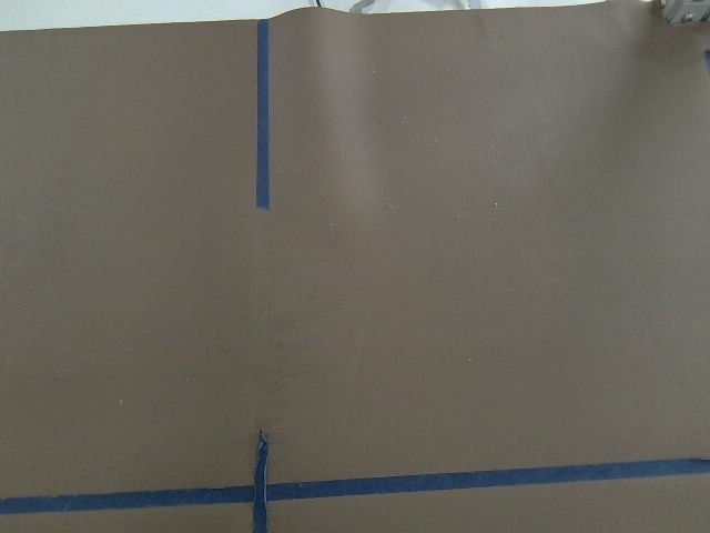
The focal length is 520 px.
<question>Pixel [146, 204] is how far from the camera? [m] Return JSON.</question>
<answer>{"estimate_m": 0.407}</answer>
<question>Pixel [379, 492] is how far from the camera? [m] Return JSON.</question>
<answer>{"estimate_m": 0.335}</answer>
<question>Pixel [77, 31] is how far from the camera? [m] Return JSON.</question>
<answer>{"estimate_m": 0.467}</answer>
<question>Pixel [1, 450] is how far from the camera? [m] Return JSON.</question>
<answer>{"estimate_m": 0.343}</answer>
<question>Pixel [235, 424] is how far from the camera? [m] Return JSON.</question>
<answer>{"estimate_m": 0.350}</answer>
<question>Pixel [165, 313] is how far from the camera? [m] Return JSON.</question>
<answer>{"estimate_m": 0.377}</answer>
